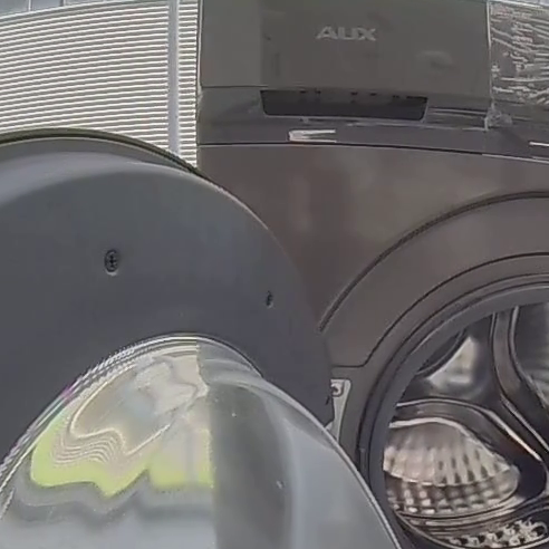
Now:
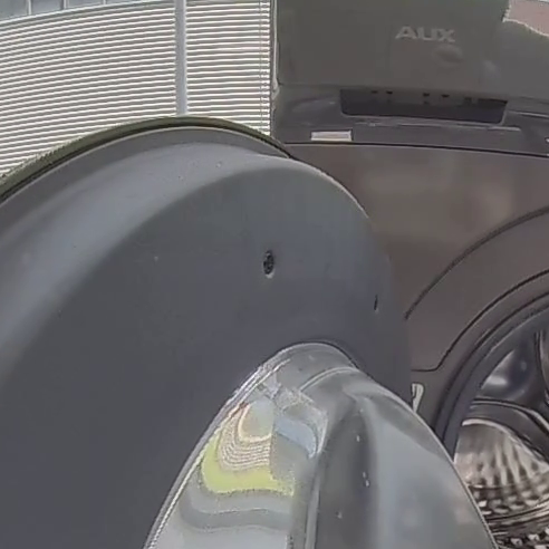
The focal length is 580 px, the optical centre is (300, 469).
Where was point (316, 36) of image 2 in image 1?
[234, 36]
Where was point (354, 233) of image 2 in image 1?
[233, 230]
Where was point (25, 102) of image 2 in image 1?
[5, 100]
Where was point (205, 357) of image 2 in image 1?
[35, 347]
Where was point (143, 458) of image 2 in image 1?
out of view
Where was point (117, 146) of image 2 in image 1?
out of view
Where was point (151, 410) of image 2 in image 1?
out of view
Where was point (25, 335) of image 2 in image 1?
out of view
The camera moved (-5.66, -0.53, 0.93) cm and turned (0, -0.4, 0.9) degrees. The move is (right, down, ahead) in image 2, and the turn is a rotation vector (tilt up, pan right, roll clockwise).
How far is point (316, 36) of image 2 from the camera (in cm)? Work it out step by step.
Same point in image 1: (234, 36)
Lens distortion: too large to triangulate
Estimated depth: about 34.8 cm
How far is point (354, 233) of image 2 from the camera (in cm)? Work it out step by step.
Same point in image 1: (233, 230)
Lens distortion: too large to triangulate
Estimated depth: about 25.3 cm
